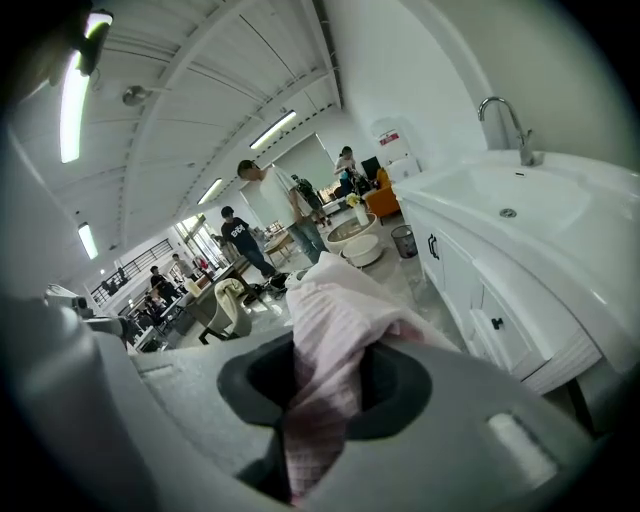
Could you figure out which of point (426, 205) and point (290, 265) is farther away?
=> Point (290, 265)
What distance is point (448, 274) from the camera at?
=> 0.55 m
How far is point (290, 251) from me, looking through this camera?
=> 3.99 m
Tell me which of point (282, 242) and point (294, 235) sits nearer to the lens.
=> Point (294, 235)
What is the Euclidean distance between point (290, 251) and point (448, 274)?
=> 3.72 m
